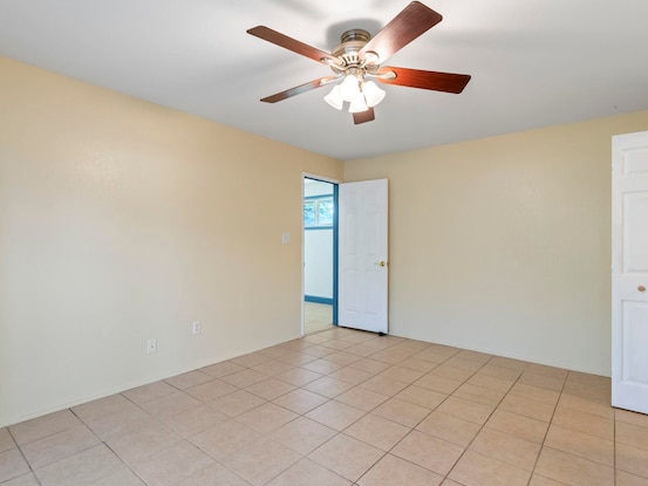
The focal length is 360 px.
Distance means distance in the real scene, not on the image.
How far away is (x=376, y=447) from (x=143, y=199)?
2580mm

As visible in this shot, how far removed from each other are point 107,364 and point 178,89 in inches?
87.6

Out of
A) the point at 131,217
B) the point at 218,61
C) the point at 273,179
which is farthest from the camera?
the point at 273,179

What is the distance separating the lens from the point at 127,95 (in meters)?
2.88

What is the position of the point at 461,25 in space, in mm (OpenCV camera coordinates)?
(735, -1172, 1933)

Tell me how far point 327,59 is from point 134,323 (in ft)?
8.32

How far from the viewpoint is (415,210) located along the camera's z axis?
176 inches

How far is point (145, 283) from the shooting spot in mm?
3026

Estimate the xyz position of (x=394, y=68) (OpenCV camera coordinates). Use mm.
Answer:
(371, -928, 1905)

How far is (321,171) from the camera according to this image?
4801mm

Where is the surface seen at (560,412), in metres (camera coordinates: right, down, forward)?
(1.70, 1.22, 2.61)

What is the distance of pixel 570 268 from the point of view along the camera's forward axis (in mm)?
3476

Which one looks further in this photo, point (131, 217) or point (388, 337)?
point (388, 337)

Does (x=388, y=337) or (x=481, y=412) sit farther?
(x=388, y=337)

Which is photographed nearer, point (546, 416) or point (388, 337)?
point (546, 416)

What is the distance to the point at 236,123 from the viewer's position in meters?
3.55

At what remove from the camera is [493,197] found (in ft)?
12.8

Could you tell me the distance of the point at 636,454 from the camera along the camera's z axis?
2092mm

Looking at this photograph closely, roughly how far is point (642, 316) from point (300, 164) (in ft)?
11.6

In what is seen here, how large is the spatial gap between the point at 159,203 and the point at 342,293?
2786 millimetres

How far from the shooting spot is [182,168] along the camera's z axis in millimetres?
3274

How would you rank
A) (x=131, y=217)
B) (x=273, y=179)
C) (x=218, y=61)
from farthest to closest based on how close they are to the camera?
(x=273, y=179) > (x=131, y=217) > (x=218, y=61)

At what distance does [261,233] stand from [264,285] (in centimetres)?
58
